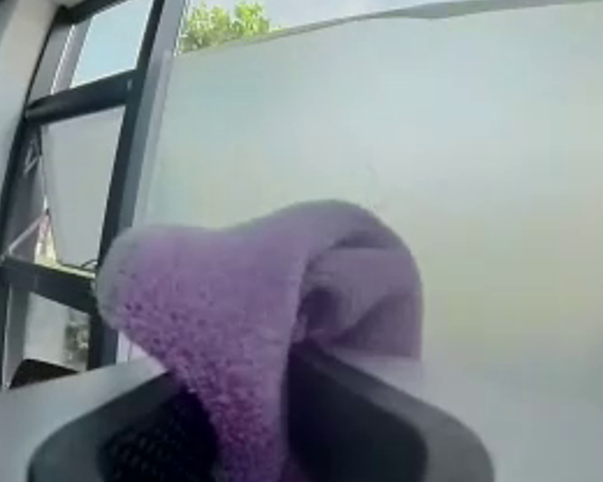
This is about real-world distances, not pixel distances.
* **line length point (270, 112) to point (393, 79):** 16 inches
* **point (511, 100) range from camera:** 32 inches
* **depth of point (124, 170):** 44 inches
* **distance between point (511, 100) and point (49, 42):** 89 inches
* **point (49, 42) z-depth:** 59 inches
